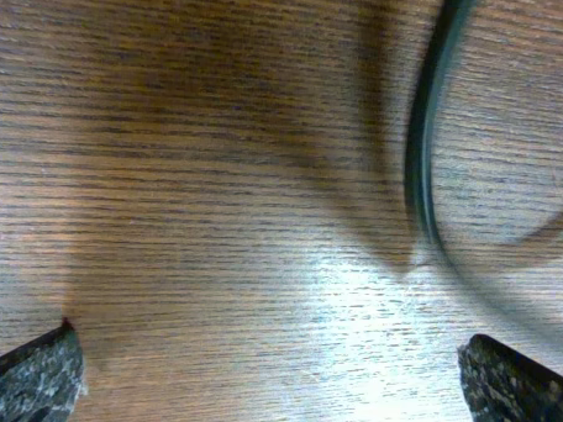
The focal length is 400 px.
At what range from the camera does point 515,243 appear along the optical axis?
0.356ft

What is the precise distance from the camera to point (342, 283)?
10.4 centimetres

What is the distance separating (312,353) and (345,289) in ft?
0.078

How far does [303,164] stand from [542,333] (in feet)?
0.352

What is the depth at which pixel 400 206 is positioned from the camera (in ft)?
0.312

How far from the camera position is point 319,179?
0.087 m

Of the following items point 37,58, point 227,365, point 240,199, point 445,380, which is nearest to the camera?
point 37,58

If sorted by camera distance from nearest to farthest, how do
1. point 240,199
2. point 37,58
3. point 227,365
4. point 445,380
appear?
point 37,58 < point 240,199 < point 227,365 < point 445,380

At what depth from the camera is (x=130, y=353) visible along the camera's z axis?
0.334ft

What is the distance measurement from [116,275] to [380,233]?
2.46 inches

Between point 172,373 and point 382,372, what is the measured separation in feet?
0.209

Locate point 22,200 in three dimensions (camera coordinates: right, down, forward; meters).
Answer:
(-0.050, -0.002, 0.077)

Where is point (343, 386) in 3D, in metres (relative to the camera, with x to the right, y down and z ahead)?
(0.020, 0.055, 0.125)

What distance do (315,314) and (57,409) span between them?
0.206ft

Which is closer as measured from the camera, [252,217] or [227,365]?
[252,217]

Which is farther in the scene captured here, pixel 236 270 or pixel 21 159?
pixel 236 270

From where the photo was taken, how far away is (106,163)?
0.252 feet

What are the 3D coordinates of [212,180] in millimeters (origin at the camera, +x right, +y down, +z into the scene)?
(-14, -6, 83)

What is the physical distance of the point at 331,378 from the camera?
12.2 cm

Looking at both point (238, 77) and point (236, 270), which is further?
point (236, 270)

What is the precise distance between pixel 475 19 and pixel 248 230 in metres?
0.062

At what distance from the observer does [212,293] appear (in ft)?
0.319

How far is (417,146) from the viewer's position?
0.088 metres
